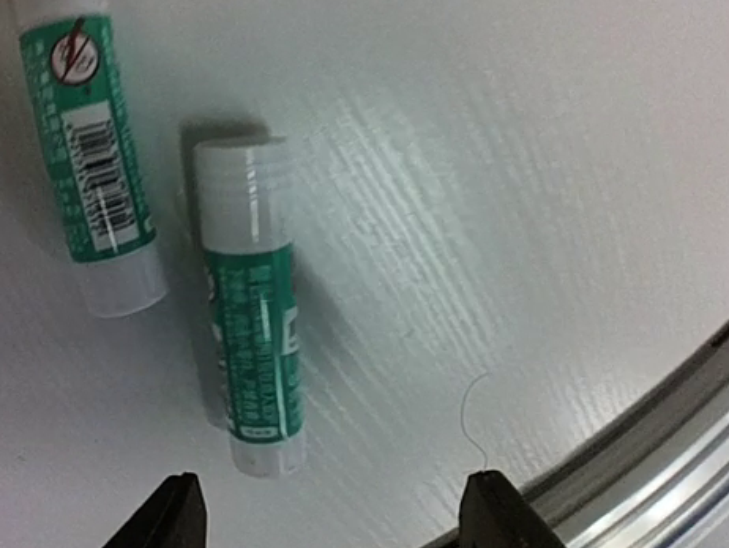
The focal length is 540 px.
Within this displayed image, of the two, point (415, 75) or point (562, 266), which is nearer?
point (415, 75)

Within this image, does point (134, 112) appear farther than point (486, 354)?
No

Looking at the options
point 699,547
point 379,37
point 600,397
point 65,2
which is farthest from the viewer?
point 699,547

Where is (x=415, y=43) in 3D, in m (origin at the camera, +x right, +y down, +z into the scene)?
(0.011, -0.049, 0.106)

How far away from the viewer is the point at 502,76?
114mm

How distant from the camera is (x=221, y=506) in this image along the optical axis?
0.466ft

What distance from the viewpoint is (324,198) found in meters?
0.12

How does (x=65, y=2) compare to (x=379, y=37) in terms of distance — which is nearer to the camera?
(x=65, y=2)

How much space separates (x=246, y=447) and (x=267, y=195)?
59mm

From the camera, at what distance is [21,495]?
0.413 feet

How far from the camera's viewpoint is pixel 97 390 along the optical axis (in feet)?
0.39

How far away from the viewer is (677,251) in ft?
0.49

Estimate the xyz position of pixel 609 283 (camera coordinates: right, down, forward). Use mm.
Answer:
(71, 4, 145)

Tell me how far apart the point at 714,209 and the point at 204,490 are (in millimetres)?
175

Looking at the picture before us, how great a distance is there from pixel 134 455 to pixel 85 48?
102 mm

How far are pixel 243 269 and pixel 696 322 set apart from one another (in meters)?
0.15

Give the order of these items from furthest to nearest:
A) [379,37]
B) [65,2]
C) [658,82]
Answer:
1. [658,82]
2. [379,37]
3. [65,2]

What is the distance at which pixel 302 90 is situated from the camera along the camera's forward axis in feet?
0.34

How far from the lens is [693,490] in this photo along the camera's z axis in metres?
0.18

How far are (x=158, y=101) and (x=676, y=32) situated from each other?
0.13 m

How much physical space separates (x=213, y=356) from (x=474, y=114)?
0.269 ft

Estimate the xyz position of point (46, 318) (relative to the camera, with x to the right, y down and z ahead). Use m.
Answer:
(-0.073, 0.011, 0.109)

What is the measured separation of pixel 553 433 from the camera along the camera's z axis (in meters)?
0.16
